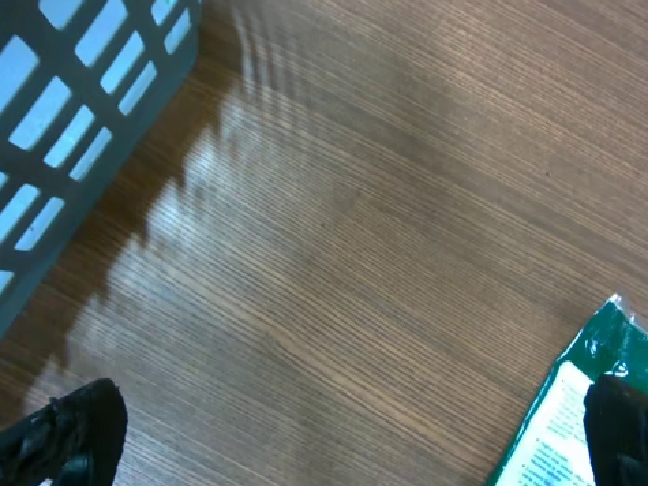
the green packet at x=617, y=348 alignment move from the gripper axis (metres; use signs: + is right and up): [+0.148, -0.089]
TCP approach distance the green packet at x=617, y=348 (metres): 0.128
